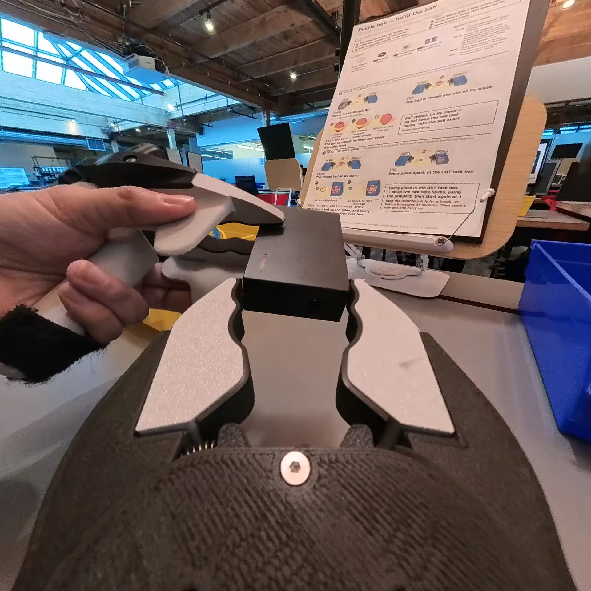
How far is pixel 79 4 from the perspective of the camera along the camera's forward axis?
3.588 meters

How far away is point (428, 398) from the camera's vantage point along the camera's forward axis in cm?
6.8

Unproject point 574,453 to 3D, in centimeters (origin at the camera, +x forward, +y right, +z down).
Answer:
(17.7, 19.9, 11.3)

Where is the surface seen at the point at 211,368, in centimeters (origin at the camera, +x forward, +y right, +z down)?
(7.6, -2.6, 2.2)

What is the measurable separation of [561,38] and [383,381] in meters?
7.495

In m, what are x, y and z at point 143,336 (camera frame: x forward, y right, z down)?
(0.313, -0.192, 0.052)

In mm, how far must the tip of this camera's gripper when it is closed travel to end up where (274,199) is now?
2158

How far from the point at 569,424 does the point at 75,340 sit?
12.80 inches

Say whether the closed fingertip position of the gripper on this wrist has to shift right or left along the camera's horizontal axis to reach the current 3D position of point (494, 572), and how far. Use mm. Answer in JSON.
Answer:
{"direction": "right", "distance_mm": 31}

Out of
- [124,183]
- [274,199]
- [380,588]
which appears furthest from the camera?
[274,199]

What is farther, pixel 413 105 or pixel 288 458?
pixel 413 105

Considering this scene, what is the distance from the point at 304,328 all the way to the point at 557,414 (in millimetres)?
243

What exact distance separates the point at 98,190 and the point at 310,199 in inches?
14.98

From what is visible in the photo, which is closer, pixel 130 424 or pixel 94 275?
pixel 130 424

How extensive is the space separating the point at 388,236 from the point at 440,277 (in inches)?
8.24

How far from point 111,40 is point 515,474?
21.262ft

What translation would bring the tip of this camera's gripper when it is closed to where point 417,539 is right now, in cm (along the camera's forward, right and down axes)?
(-10.3, 2.0, 4.8)

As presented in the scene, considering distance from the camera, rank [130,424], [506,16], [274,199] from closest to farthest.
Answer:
[130,424]
[506,16]
[274,199]

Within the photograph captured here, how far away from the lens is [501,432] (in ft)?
0.198

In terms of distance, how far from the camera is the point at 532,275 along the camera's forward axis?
13.09 inches

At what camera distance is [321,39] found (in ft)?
14.943

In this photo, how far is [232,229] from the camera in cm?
52.0

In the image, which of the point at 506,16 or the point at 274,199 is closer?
the point at 506,16

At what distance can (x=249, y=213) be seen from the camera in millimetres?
149

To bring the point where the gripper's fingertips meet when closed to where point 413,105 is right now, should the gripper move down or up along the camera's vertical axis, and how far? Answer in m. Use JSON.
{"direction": "up", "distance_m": 0.303}

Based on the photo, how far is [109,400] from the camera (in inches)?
2.62

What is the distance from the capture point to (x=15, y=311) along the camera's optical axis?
107 millimetres
